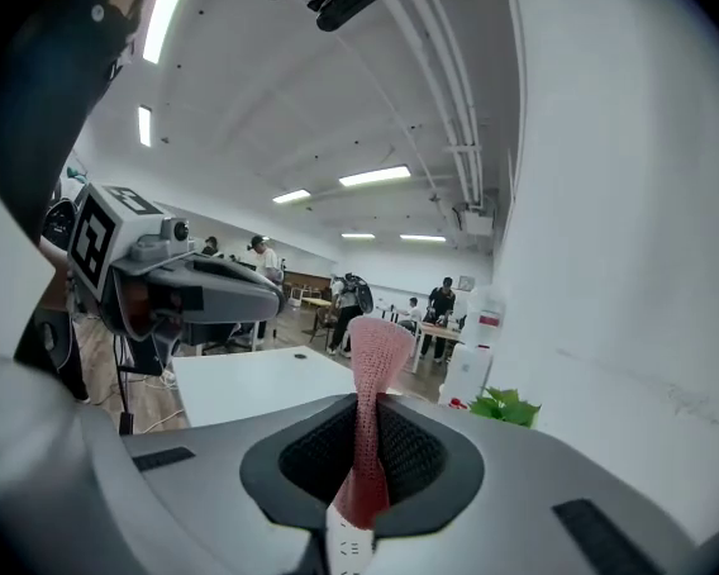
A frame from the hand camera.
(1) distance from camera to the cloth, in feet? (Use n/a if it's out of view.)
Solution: about 0.4 feet
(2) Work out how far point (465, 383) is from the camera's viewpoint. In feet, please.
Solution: about 3.9 feet
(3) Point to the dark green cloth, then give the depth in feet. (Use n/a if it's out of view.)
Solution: n/a
